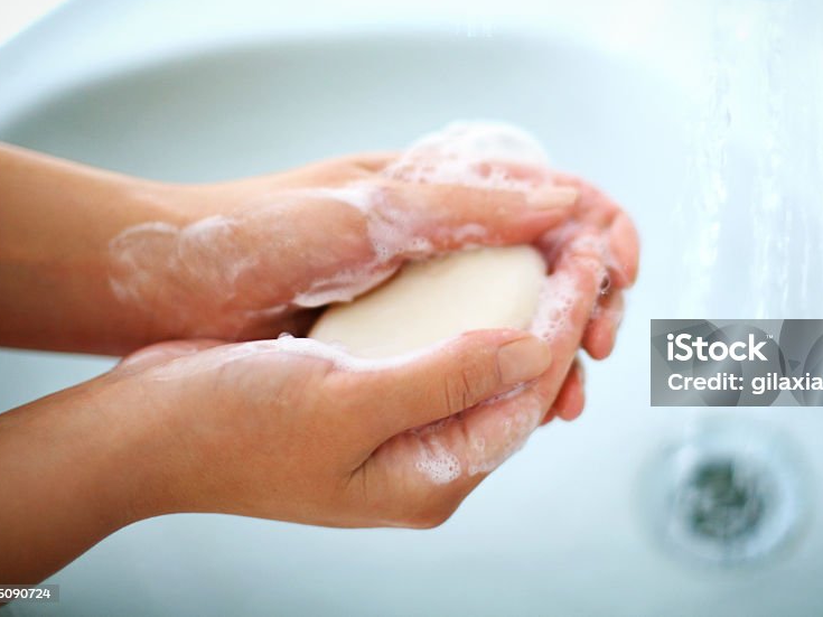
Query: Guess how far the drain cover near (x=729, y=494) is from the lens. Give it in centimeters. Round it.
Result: About 65 centimeters from the camera.
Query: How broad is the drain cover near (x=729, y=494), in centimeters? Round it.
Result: That'd be about 6 centimeters.
